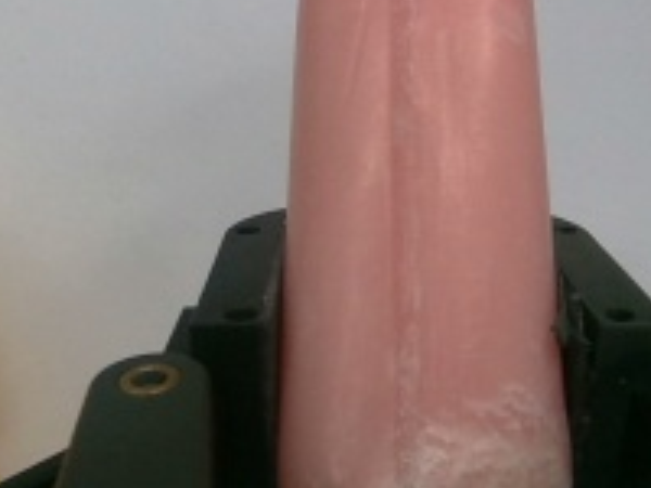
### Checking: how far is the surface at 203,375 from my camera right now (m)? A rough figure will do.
Maybe 0.08 meters.

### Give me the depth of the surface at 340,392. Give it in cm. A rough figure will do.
8 centimeters.

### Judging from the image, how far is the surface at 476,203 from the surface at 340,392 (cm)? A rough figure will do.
Straight line: 3 centimeters.

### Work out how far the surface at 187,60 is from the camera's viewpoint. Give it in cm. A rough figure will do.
25 centimeters or so.

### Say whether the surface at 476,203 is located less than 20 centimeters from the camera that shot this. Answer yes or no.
yes

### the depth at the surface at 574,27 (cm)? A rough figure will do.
It's roughly 26 centimeters from the lens.

